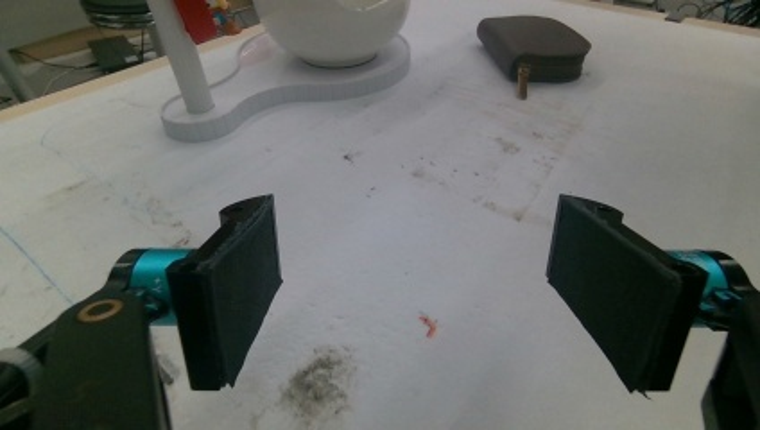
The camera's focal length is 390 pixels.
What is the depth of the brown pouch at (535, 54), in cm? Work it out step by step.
Physical span ≈ 8.6 cm
Opposite edges: (490, 54), (585, 54)
Span in the image = 585 - 490 = 95 px
Distance = focal length × physical span / span in the image = 390 × 8.6 / 95 = 35.3 cm
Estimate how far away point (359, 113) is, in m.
0.319
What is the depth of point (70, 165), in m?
0.262
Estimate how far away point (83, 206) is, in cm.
23.2
